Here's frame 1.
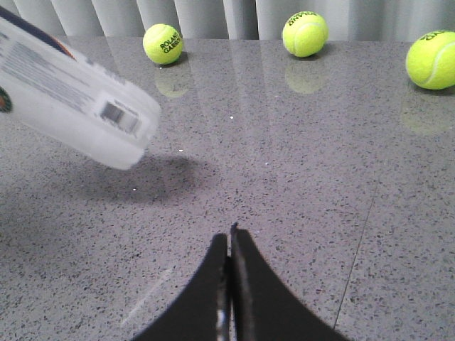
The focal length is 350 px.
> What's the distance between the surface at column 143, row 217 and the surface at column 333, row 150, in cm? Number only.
20.5
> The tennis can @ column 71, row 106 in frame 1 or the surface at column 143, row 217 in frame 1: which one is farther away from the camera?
surface at column 143, row 217 in frame 1
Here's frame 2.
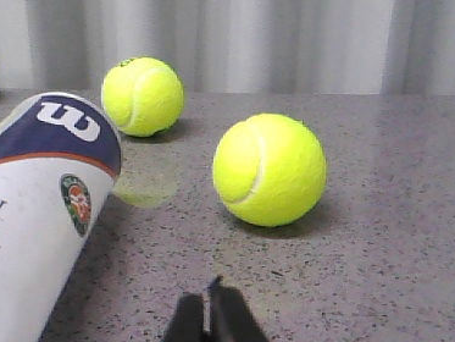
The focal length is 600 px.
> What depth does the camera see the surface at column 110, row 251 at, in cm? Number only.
33.3
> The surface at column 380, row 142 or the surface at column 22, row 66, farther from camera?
surface at column 22, row 66
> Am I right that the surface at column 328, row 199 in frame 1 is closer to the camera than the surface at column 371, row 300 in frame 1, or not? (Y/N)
N
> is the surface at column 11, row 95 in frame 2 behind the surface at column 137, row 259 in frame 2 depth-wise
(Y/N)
Y
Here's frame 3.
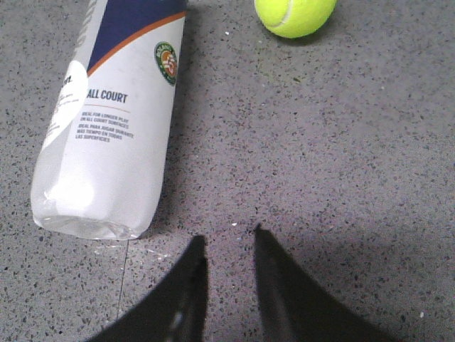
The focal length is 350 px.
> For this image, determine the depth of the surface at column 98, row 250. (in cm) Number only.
24.3
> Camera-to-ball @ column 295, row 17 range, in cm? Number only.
27.7
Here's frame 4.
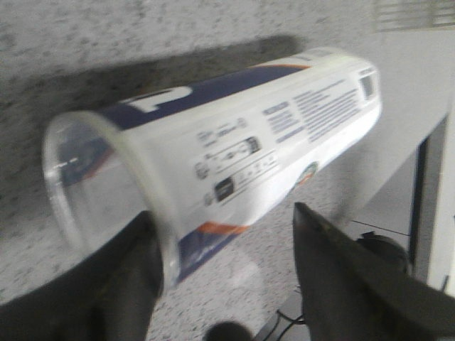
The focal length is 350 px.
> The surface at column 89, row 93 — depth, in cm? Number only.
15.7
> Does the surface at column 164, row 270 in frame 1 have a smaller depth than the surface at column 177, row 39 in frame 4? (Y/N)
N
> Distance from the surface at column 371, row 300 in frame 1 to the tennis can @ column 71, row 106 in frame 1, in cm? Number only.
25.7
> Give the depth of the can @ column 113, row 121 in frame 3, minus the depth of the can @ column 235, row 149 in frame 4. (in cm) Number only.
7.1
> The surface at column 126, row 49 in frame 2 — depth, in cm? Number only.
65.5
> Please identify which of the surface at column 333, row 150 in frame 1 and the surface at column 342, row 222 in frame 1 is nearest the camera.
surface at column 342, row 222 in frame 1
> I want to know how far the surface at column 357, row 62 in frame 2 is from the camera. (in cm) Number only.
65.7
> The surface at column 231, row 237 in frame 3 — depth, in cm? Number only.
24.2
